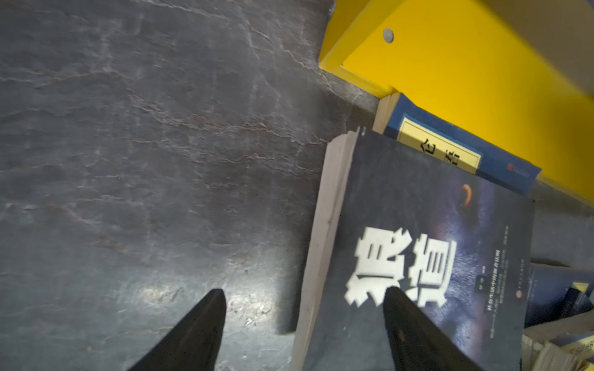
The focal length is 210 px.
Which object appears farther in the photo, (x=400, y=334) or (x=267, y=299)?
(x=267, y=299)

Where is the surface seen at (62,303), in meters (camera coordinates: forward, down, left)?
(0.110, 0.060, 0.126)

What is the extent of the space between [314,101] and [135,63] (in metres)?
0.108

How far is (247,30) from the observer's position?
134 millimetres

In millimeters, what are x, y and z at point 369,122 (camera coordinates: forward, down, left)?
(165, -45, -55)

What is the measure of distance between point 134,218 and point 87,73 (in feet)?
0.248

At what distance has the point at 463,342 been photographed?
0.551ft

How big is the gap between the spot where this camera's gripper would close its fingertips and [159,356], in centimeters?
5.4

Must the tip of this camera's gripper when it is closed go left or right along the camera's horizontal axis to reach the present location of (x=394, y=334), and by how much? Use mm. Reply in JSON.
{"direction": "right", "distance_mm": 39}

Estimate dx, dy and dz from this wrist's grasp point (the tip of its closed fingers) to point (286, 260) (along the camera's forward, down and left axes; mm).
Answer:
(53, 1, 10)

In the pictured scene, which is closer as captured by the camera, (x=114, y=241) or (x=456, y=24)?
(x=114, y=241)

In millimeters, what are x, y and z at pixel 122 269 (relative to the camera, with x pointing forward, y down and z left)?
(118, 46, 100)

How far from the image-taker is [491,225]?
177mm

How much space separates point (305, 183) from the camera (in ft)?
0.493

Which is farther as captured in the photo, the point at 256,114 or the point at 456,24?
the point at 456,24

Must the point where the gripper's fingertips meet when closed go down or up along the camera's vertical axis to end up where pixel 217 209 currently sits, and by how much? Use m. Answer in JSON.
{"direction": "up", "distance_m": 0.035}

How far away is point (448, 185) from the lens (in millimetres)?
151

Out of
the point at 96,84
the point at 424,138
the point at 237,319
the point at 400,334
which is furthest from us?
the point at 424,138

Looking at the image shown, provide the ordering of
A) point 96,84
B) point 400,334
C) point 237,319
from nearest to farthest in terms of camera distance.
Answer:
point 400,334 → point 96,84 → point 237,319

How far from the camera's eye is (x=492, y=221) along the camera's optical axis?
17.7 centimetres

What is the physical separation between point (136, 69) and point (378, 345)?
0.216m

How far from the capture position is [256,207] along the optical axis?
140 millimetres

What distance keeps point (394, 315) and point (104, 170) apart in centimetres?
15.9

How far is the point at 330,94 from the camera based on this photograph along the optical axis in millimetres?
153

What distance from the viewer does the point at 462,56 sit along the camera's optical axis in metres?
0.179

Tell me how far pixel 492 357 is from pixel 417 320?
0.194 metres

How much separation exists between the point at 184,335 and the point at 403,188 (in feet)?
0.431
